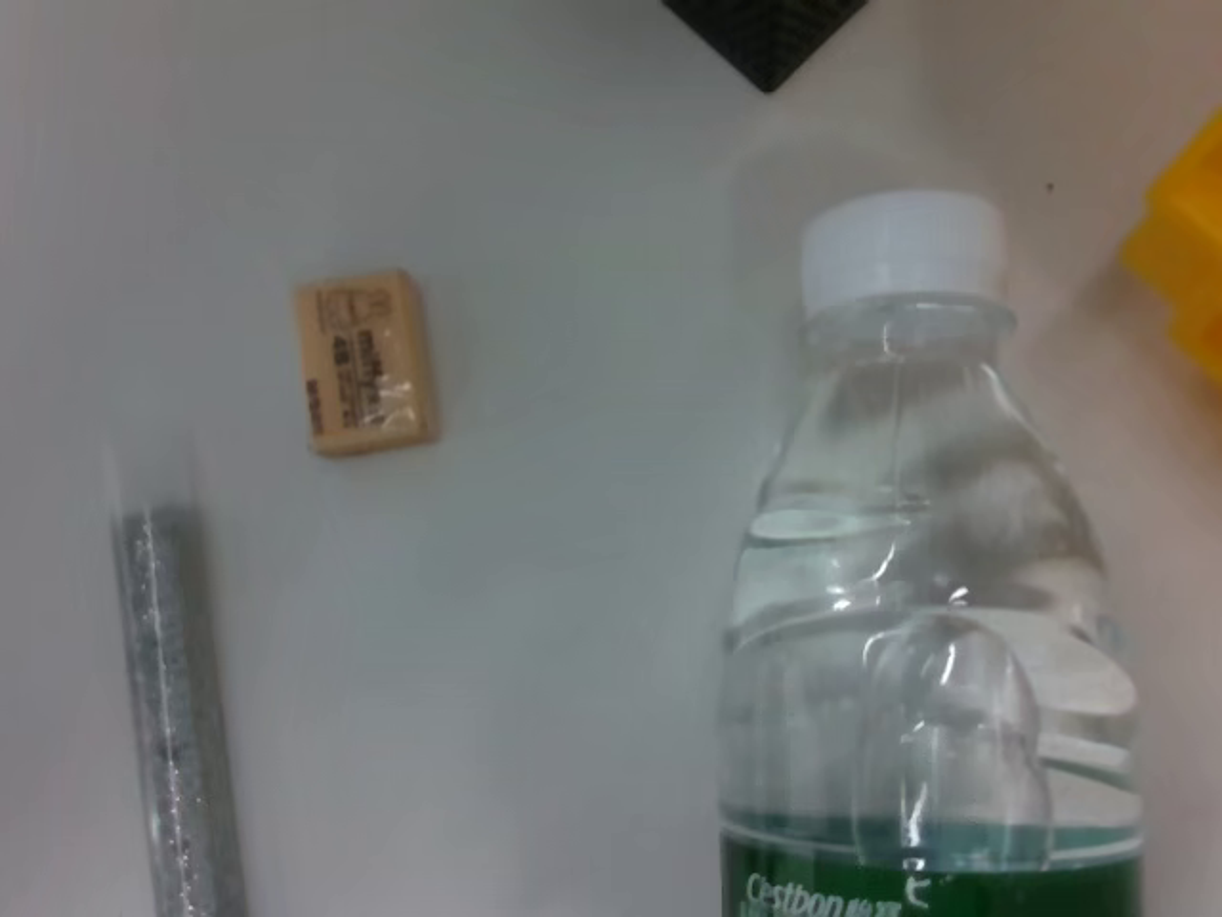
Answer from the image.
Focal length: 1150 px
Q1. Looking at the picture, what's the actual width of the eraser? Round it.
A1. 2 centimetres

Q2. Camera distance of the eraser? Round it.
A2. 21 centimetres

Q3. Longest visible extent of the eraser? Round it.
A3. 3 centimetres

